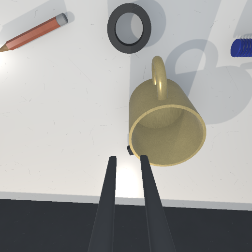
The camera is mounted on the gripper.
For the pencil at x=35, y=33 versus the mug at x=164, y=126, the deeper object is the mug.
Straight-line distance, the pencil at x=35, y=33 to the spot at x=28, y=59: 0.04 metres.
The depth of the spot at x=230, y=175 is 0.34 metres.
Looking through the camera, the spot at x=240, y=178 is about 0.34 metres away.
The spot at x=28, y=59 is at a depth of 0.23 metres.
